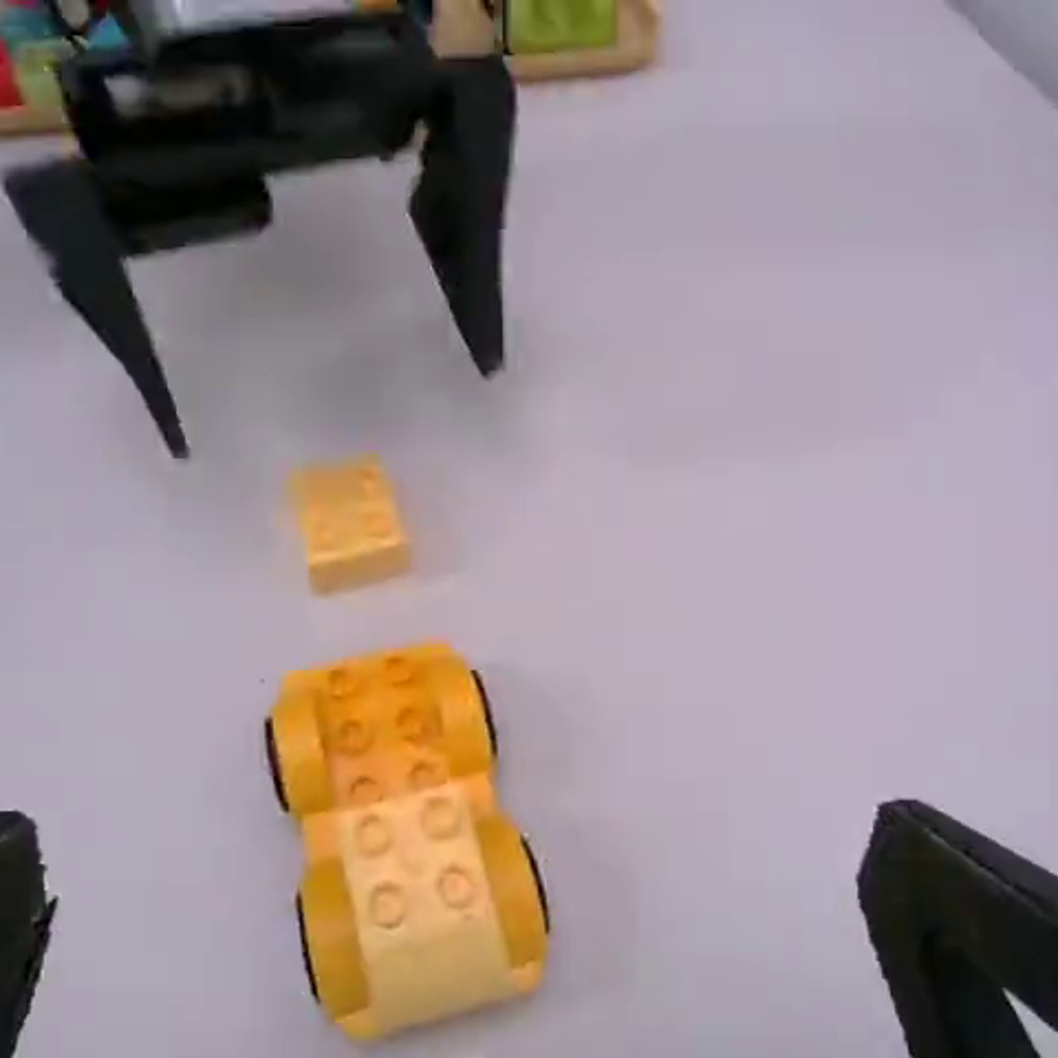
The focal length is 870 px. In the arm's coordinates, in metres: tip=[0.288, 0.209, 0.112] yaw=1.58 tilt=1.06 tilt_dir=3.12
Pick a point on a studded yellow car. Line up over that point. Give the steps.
Studded yellow car: at (422, 909)
Going straight down, the gripper lands at: (439, 997)
Offset right in the picture: about -0.005 m
Offset up in the picture: about 0.017 m
Picture right, in the arm's axes = (cos(yaw), sin(yaw)) = (cos(1.58), sin(1.58)) = (-0.009, 1.000)
Picture up, in the arm's axes = (-sin(yaw), cos(yaw)) = (-1.000, -0.009)
Move = offset right * picture right + offset up * picture up = -0.005 * (-0.009, 1.000) + 0.017 * (-1.000, -0.009) = (-0.017, -0.005) m
New position = tip + move = (0.288, 0.209) + (-0.017, -0.005) = (0.271, 0.204) m
Length of the move = sqrt((-0.017)^2 + (-0.005)^2) = 0.018 m
Lined up to begin with (within 0.02 m)? 0.018 < 0.02, so yes
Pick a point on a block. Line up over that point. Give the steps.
Block: at (344, 501)
Going straight down, the gripper lands at: (439, 997)
Offset right in the picture: about -0.031 m
Offset up in the picture: about 0.144 m
Picture right, in the arm's axes = (cos(yaw), sin(yaw)) = (cos(1.58), sin(1.58)) = (-0.009, 1.000)
Picture up, in the arm's axes = (-sin(yaw), cos(yaw)) = (-1.000, -0.009)
Move = offset right * picture right + offset up * picture up = -0.031 * (-0.009, 1.000) + 0.144 * (-1.000, -0.009) = (-0.144, -0.032) m
New position = tip + move = (0.288, 0.209) + (-0.144, -0.032) = (0.144, 0.177) m
Length of the move = sqrt((-0.144)^2 + (-0.032)^2) = 0.148 m
Lined up to begin with (within 0.02 m)? 0.148 >= 0.02, so no
